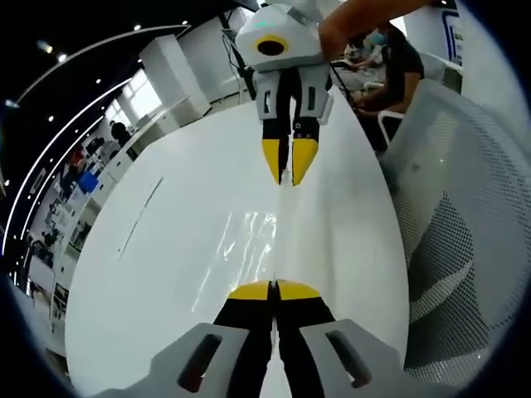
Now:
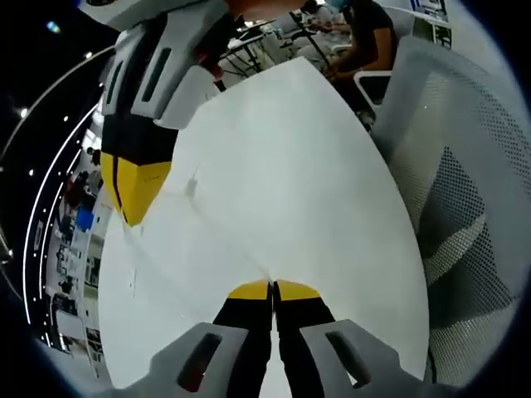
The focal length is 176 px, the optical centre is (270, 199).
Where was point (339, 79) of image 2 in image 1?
[363, 115]
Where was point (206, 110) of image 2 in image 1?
[236, 113]
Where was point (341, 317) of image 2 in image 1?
hidden
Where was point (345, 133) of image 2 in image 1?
[358, 158]
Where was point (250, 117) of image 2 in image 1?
hidden
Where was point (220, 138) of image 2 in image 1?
[245, 140]
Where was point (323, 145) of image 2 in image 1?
[336, 164]
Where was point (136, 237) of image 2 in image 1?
[138, 208]
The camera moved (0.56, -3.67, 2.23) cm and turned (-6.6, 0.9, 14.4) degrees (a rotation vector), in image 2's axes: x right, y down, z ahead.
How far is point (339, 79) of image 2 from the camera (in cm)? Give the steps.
In image 1: (363, 115)
Lens distortion: too large to triangulate
Depth by eye ≈ 70.0 cm
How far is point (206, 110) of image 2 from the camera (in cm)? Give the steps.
In image 1: (236, 113)
Lens distortion: too large to triangulate
Depth by eye ≈ 57.9 cm
